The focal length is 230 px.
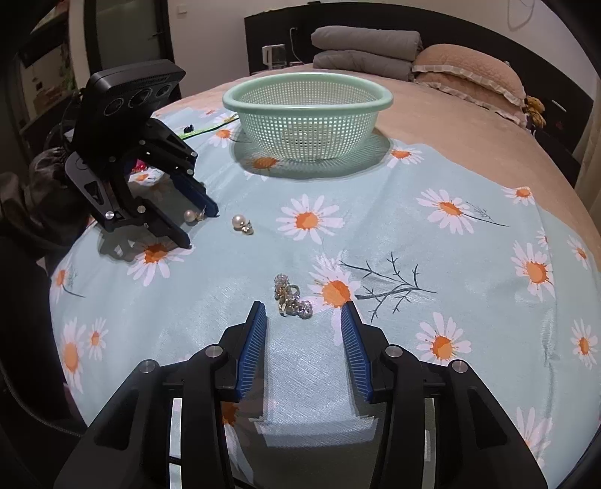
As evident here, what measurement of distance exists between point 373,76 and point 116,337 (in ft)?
4.308

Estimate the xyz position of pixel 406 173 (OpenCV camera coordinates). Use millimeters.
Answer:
(113, -81, 215)

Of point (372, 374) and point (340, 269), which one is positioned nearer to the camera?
point (372, 374)

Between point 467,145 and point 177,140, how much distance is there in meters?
0.443

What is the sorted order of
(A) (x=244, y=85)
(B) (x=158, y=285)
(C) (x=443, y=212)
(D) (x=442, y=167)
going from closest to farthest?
(B) (x=158, y=285), (C) (x=443, y=212), (D) (x=442, y=167), (A) (x=244, y=85)

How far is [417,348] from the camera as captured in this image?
0.371 ft

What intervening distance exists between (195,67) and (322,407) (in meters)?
2.300

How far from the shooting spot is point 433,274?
0.144m

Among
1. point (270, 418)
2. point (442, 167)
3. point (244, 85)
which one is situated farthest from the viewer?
point (244, 85)

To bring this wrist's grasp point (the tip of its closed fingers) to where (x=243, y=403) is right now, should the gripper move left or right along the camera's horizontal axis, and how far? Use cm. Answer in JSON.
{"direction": "left", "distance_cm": 3.0}

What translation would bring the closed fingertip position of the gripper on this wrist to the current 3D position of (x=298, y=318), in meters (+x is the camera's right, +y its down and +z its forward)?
(-0.001, 0.003, 0.003)

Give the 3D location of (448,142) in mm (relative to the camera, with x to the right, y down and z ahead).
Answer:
(249, -181, 296)

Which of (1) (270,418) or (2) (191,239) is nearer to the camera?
(1) (270,418)

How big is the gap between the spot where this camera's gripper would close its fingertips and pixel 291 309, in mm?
9

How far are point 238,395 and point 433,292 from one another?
13.3 centimetres

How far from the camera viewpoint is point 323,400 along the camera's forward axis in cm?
10.0

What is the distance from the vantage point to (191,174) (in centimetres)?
19.5

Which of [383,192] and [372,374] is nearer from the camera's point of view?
[372,374]

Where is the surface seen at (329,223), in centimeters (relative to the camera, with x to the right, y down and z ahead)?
(2.4, -2.2, 18.6)

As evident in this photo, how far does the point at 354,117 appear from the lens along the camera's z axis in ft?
0.632

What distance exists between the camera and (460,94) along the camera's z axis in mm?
784

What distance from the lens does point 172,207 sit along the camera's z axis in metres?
0.207

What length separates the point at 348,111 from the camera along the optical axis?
179mm

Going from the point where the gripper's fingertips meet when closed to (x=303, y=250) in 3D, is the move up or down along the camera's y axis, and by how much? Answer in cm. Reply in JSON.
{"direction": "up", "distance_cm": 3.7}

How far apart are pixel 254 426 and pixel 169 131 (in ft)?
0.873

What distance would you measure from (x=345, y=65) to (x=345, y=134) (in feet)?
4.159

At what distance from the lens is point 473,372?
0.058m
